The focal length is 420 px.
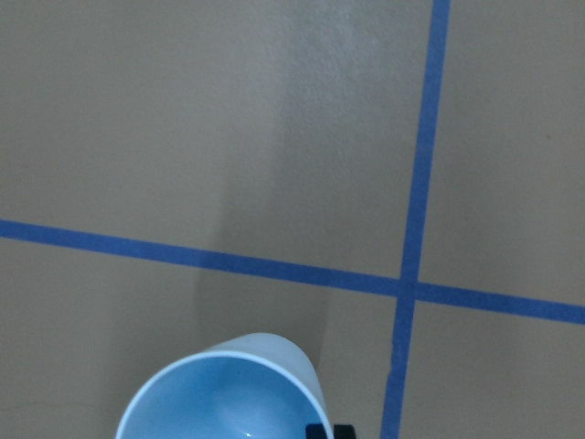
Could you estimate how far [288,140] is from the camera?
23.9cm

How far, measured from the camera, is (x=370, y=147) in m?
0.237

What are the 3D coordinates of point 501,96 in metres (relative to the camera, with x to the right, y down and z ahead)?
(0.117, -0.068, 0.236)

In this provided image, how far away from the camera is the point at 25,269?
240 mm

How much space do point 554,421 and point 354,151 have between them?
0.598 feet

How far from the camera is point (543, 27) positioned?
23.8 cm

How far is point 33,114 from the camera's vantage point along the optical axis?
245 millimetres

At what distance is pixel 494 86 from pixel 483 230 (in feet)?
0.266

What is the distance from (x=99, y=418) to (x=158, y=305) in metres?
0.071

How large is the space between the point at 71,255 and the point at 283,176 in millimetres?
129

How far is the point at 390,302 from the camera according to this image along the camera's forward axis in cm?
23.2

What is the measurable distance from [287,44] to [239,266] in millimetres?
130

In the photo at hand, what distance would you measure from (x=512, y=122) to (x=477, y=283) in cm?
9.2

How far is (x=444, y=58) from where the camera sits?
0.782ft

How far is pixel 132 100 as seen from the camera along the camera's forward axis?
243 mm

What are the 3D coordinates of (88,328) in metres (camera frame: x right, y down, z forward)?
(-0.115, 0.062, 0.237)

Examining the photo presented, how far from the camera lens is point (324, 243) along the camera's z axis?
0.235 meters

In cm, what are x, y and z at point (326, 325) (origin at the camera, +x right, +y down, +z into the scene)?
(1.9, 5.9, 23.3)
